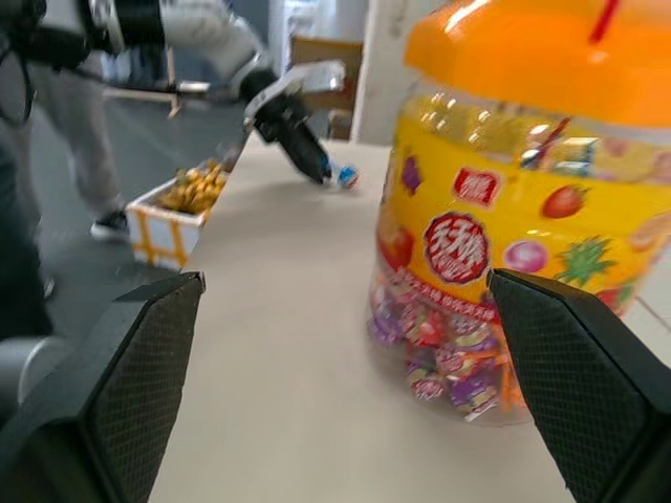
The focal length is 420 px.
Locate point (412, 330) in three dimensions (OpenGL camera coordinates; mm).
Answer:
(47, -45, -236)

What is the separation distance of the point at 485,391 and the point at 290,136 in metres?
0.335

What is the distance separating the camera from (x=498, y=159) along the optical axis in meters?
0.167

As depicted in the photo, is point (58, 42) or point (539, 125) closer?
point (539, 125)

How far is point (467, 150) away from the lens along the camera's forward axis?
173mm

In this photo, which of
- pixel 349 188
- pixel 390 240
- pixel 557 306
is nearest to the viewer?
pixel 557 306

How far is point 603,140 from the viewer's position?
0.491 feet

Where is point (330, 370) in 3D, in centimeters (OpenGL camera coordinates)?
(0.1, -8.0, -27.7)

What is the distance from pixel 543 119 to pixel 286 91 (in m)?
0.336

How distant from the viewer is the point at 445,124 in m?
0.179

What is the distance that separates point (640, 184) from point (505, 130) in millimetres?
54

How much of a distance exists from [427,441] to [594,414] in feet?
0.640

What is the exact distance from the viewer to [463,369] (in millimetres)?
228

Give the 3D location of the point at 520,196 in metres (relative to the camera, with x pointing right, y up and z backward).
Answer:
(0.078, 0.022, -0.167)

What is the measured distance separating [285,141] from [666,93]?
14.55 inches

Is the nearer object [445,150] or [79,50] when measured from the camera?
[445,150]

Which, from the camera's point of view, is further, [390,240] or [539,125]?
[390,240]

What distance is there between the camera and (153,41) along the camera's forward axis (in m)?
0.401

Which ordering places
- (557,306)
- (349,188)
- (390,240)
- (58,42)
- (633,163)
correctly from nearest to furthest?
1. (557,306)
2. (633,163)
3. (390,240)
4. (58,42)
5. (349,188)

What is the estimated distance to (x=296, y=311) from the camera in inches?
12.56

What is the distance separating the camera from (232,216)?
0.430m

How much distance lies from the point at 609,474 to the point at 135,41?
1.532 ft

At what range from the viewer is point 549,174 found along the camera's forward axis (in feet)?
0.526
